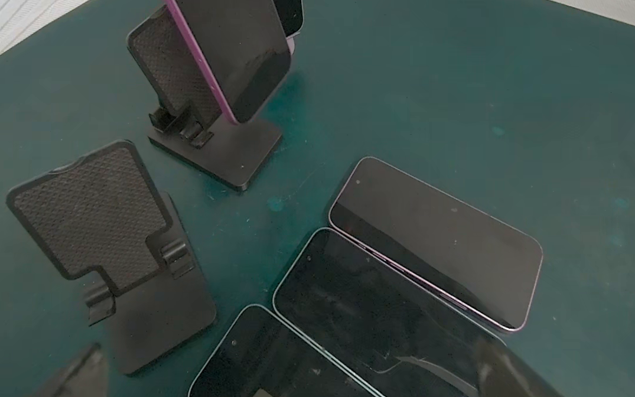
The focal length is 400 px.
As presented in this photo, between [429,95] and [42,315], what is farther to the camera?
[429,95]

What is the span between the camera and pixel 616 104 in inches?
14.91

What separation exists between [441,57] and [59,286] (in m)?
0.399

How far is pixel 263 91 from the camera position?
253 mm

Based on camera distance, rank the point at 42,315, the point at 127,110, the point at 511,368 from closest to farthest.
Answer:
the point at 511,368 < the point at 42,315 < the point at 127,110

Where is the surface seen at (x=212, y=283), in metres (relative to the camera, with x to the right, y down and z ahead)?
(-0.079, 0.057, 0.300)

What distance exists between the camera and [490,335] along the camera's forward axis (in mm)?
281

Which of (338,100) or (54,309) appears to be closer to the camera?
(54,309)

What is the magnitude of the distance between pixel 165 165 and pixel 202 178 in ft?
0.125

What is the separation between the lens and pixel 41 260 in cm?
30.6

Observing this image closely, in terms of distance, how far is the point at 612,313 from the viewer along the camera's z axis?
0.292m

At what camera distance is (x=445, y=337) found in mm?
280

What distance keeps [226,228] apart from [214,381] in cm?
10.3

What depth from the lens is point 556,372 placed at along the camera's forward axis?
27.5cm

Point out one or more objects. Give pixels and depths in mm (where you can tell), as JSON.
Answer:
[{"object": "black phone stand", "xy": [214, 150]}, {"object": "empty black stand", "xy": [123, 254], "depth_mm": 246}]

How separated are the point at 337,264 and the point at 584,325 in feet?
0.541

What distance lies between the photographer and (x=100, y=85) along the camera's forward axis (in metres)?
0.395

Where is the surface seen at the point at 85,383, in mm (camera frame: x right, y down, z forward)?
(-50, 37, 88)
